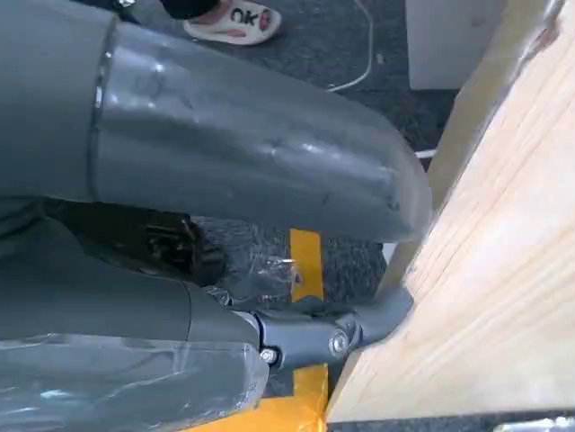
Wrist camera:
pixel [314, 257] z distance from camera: 76.2 centimeters
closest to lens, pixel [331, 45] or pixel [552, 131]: Pixel [552, 131]
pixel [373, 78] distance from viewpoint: 99.2 centimeters
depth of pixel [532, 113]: 7.9 centimeters
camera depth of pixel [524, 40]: 6.7 centimeters
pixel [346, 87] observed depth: 97.1 centimeters
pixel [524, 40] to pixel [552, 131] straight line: 2.7 centimeters
